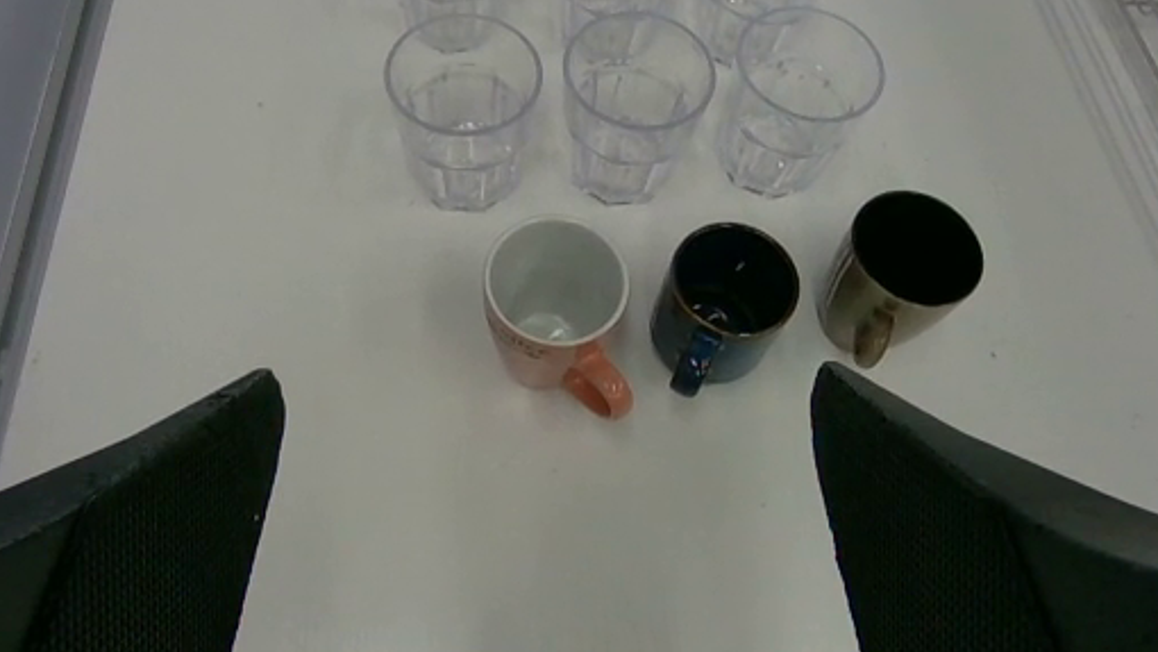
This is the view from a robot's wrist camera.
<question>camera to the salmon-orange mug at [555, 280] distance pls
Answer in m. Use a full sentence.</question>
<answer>The depth of the salmon-orange mug at [555, 280] is 0.471 m.</answer>
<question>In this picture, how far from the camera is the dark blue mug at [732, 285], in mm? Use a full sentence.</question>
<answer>Looking through the camera, the dark blue mug at [732, 285] is about 476 mm away.</answer>
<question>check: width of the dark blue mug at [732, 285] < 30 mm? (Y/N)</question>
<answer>N</answer>
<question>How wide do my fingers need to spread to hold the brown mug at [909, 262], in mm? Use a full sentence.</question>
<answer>Measured across, the brown mug at [909, 262] comes to 64 mm.</answer>
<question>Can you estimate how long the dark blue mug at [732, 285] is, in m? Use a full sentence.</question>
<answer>In real life, the dark blue mug at [732, 285] is about 0.090 m long.</answer>
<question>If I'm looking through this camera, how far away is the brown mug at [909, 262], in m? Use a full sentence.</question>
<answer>In this image, the depth of the brown mug at [909, 262] is roughly 0.478 m.</answer>
